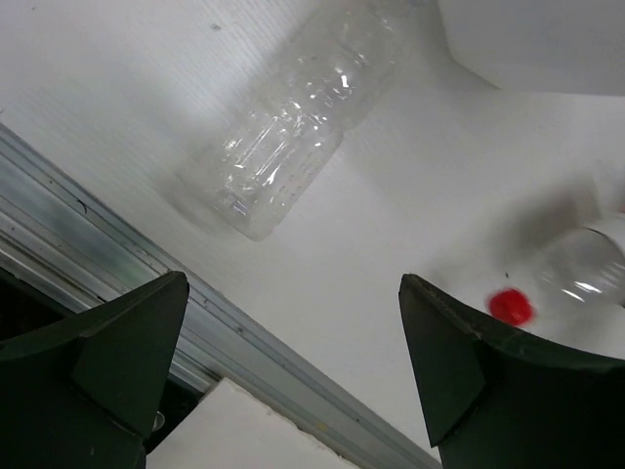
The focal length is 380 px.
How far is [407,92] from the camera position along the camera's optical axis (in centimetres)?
29.9

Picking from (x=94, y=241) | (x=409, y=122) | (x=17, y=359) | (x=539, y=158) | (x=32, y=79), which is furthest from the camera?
(x=539, y=158)

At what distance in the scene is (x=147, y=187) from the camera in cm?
25.8

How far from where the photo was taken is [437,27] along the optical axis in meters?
0.29

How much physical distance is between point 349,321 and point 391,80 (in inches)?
8.12

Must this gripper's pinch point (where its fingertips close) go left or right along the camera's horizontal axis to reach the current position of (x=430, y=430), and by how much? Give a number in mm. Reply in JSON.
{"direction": "right", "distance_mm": 43}

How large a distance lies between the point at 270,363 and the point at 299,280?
3.17 inches

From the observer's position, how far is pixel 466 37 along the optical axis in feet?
0.89

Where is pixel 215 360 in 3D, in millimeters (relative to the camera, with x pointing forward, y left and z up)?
(316, 74, -101)

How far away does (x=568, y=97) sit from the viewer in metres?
0.35

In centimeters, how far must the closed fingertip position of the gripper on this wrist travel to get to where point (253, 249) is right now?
15.1

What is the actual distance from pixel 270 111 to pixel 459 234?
0.693 feet

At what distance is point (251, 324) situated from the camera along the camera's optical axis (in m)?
0.32

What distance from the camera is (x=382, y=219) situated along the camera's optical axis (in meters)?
0.33

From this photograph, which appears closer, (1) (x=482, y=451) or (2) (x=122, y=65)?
(1) (x=482, y=451)

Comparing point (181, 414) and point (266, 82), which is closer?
point (266, 82)

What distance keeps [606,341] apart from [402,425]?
0.31m

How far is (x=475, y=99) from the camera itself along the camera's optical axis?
0.32 meters

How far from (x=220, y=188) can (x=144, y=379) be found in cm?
17.9

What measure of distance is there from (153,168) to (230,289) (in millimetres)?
107

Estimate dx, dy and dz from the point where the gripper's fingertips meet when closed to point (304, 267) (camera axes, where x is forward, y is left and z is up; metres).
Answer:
(0.167, -0.005, -0.007)

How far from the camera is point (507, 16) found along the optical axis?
0.23 m

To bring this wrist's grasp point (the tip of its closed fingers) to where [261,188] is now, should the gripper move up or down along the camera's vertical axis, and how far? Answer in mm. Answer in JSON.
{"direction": "up", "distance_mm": 54}

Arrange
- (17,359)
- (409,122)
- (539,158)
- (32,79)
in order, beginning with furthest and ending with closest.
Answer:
(539,158)
(409,122)
(32,79)
(17,359)

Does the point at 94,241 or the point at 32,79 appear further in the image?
the point at 94,241

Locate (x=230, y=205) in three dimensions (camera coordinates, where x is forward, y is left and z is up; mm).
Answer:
(280, 54, 24)

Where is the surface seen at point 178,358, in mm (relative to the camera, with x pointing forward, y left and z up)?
(304, 101, -96)
